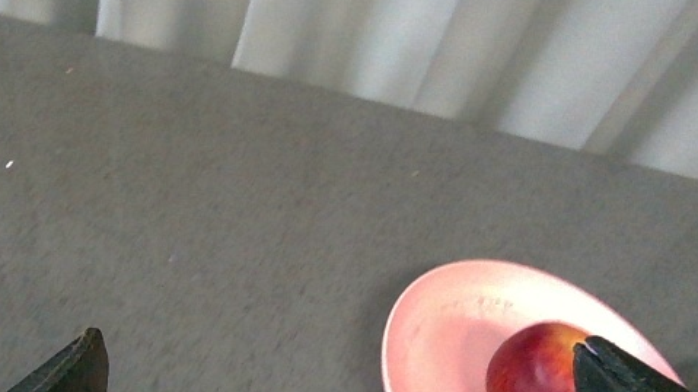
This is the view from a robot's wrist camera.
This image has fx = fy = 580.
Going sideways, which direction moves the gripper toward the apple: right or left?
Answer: right
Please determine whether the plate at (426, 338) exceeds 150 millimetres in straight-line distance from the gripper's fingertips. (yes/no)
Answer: yes
